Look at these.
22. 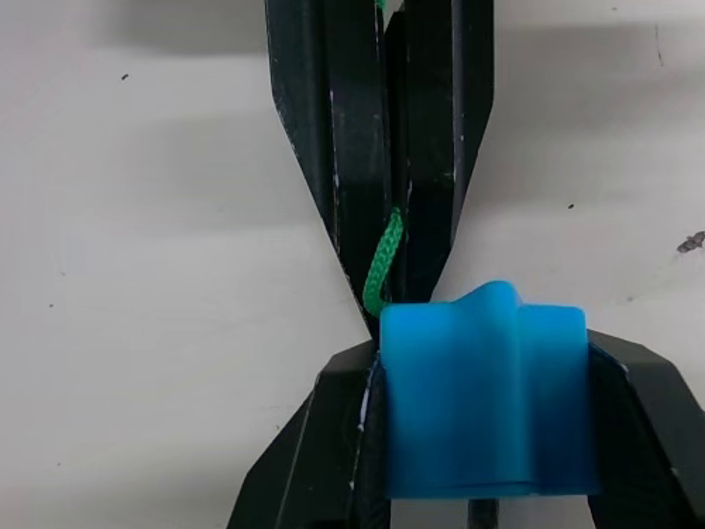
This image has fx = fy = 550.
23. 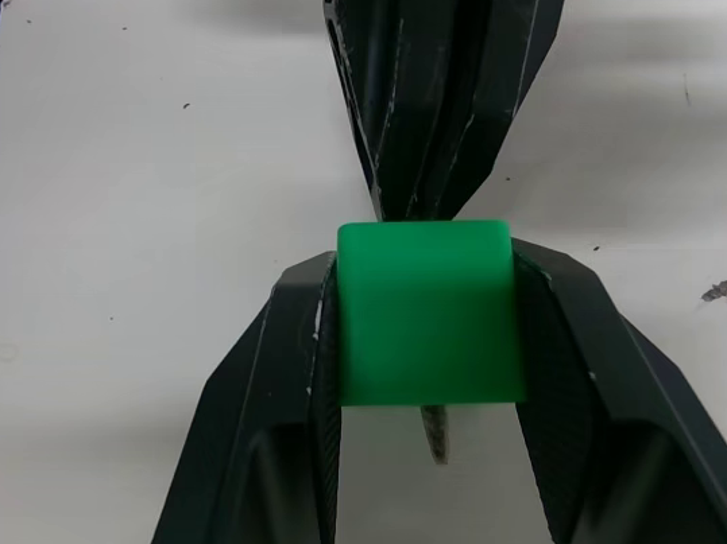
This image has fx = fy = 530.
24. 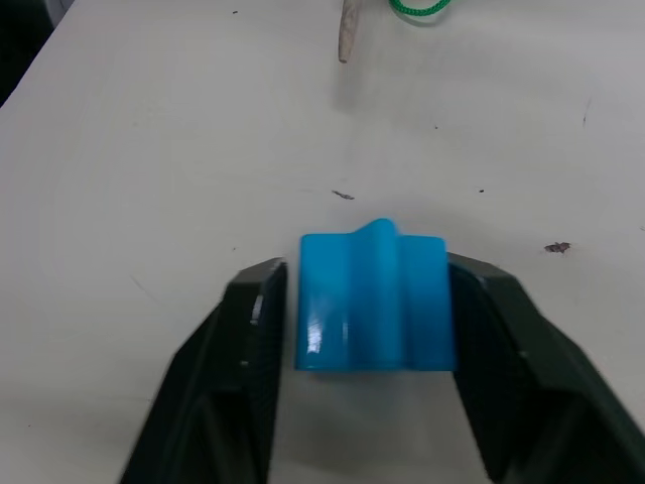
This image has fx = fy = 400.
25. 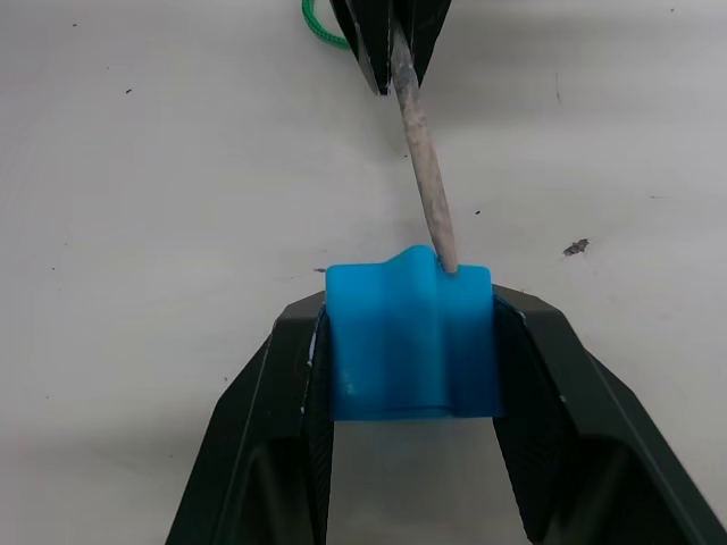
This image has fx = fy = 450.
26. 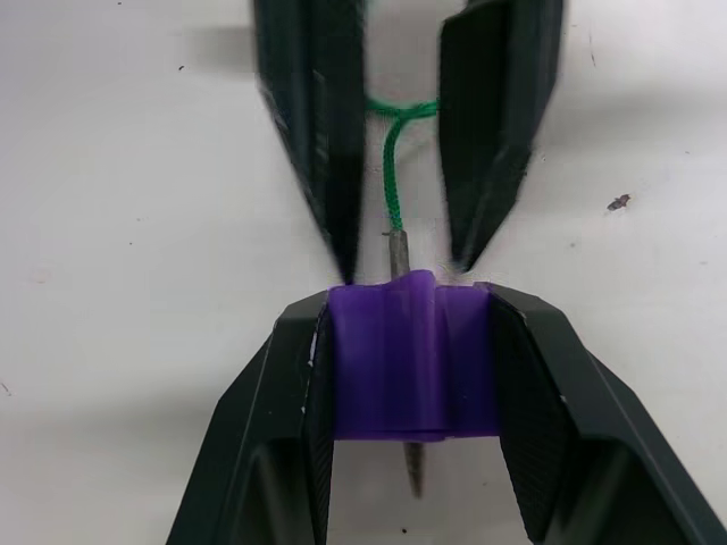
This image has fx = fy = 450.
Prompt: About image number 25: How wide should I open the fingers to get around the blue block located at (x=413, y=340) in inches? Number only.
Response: 1.1

